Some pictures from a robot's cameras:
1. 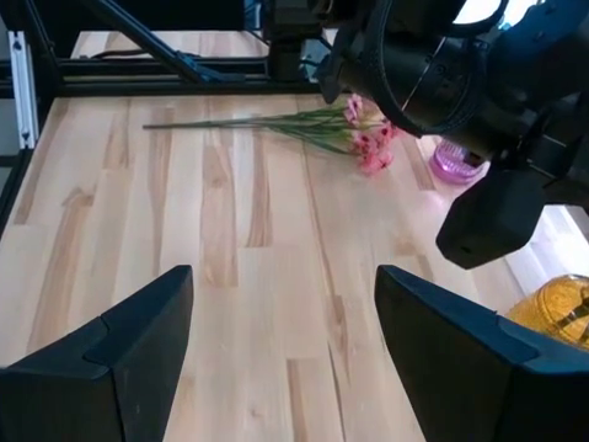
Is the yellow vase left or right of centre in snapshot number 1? right
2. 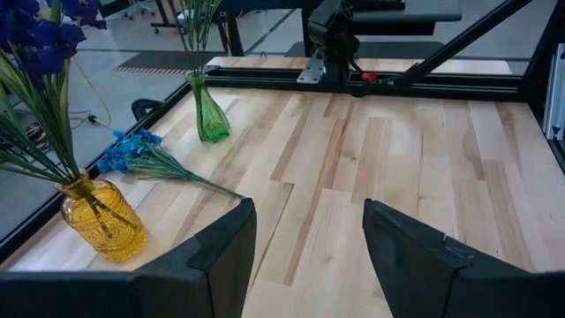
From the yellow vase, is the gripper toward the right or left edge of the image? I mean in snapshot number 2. right
